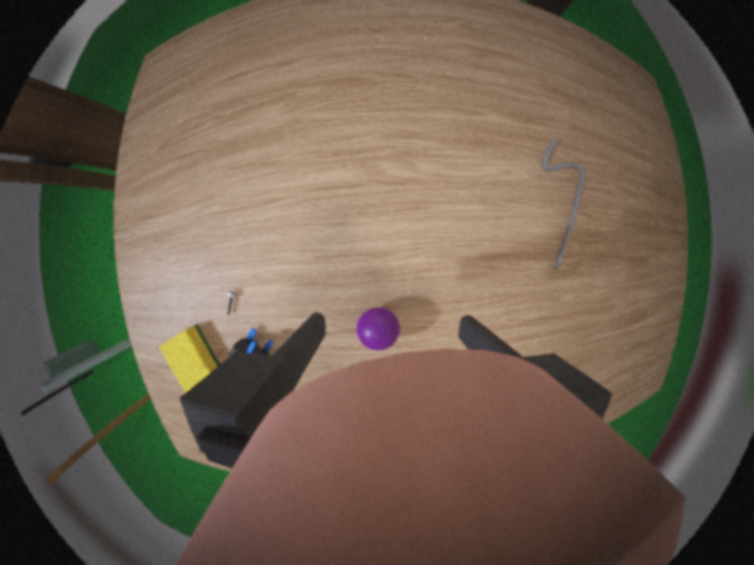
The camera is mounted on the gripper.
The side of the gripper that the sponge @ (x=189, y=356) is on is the left.
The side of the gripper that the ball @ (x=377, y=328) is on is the left.
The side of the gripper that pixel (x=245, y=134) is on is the left.
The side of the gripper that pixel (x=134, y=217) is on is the left.
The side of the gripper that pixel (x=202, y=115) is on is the left.
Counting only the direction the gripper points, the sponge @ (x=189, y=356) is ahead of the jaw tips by 2.3 in.
